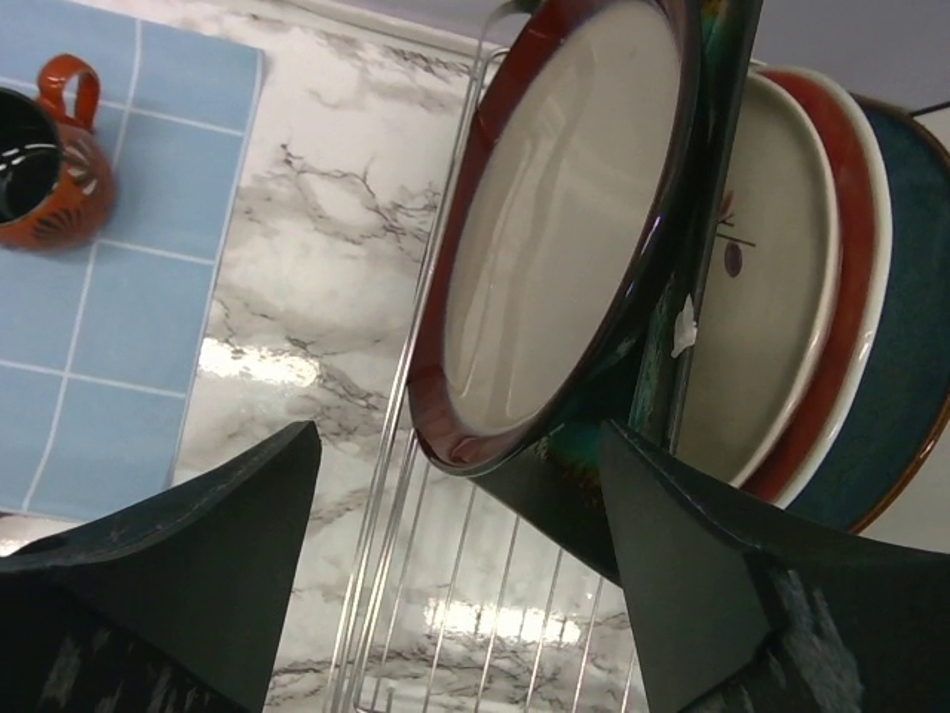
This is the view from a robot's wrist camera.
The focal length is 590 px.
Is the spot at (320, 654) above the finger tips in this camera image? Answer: No.
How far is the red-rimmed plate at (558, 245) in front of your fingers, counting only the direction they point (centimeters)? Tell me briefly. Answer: Looks like 9.3 centimetres.
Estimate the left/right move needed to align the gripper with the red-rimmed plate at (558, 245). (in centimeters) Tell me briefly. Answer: About 3.7 centimetres right, I think.
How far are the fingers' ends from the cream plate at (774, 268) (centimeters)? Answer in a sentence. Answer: I'd put it at 12.4 centimetres.
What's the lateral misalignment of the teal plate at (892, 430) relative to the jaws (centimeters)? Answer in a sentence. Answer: It comes to 13.2 centimetres right.
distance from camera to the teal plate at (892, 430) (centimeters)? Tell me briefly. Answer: About 17.5 centimetres.
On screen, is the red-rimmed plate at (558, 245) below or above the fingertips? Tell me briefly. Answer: The red-rimmed plate at (558, 245) appears above the fingertips in the 2D image.
